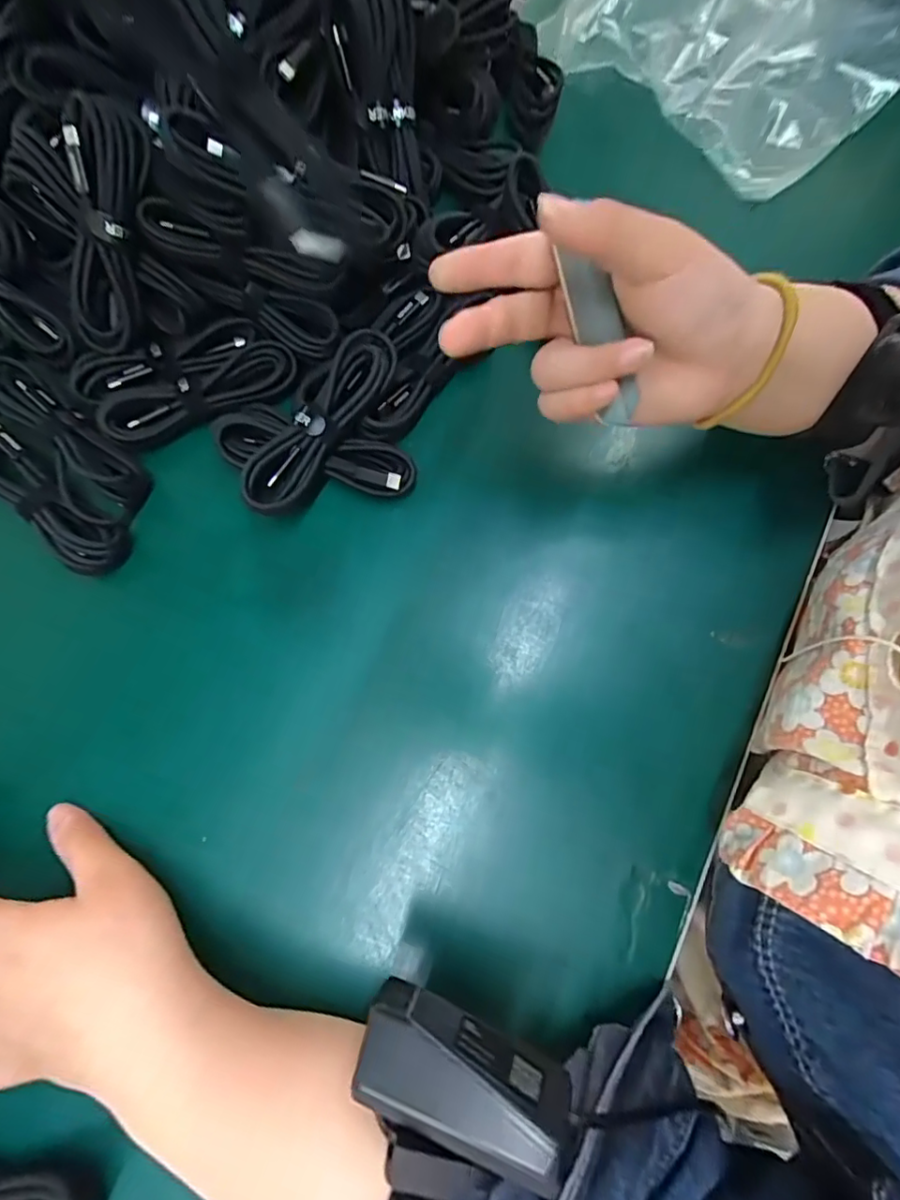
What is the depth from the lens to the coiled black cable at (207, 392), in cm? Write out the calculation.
Opposite edges: (97, 425), (287, 349)
Actual size parallel to the image plane ≈ 12.2 cm
Apparent size = √((287 − 97)² + (425 − 349)²) = 205 px
Focal length ≈ 520 px
Distance = focal length × actual size / apparent size = 520 × 12.2 / 205 = 30.9 cm
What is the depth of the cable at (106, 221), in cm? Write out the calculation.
Opposite edges: (105, 96), (105, 352)
Actual size parallel to the image plane ≈ 13.6 cm
Apparent size = 352 − 96 = 256 px
Distance = focal length × actual size / apparent size = 520 × 13.6 / 256 = 27.6 cm
